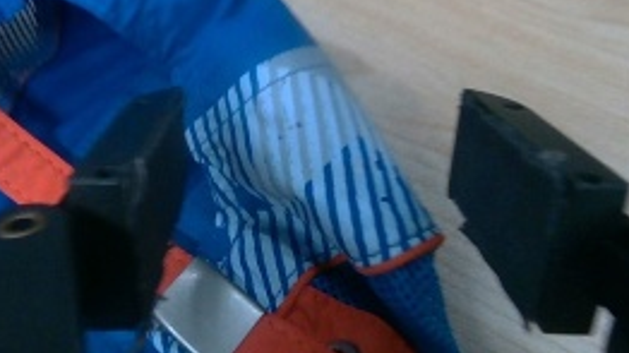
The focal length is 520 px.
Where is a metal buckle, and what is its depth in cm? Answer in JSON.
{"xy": [205, 310], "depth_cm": 10.6}
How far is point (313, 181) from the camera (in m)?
0.100
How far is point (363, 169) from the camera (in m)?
0.100
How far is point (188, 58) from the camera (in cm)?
11.1
